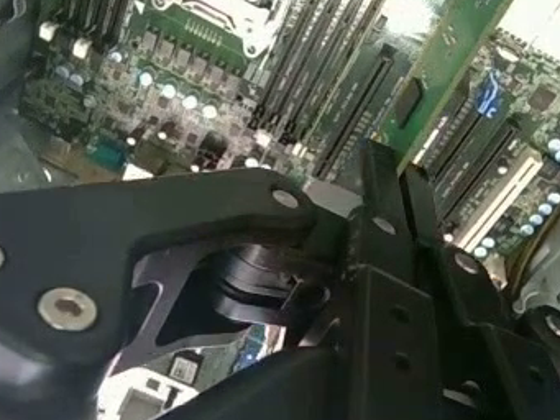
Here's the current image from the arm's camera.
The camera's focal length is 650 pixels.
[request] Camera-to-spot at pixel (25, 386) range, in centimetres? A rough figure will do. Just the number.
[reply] 7
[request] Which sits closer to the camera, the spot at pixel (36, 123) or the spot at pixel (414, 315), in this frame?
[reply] spot at pixel (414, 315)
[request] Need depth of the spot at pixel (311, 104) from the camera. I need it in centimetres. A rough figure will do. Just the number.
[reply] 38
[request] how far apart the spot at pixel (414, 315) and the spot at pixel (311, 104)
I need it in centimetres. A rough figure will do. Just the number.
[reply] 29
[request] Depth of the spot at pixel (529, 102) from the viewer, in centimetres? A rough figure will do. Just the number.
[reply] 35
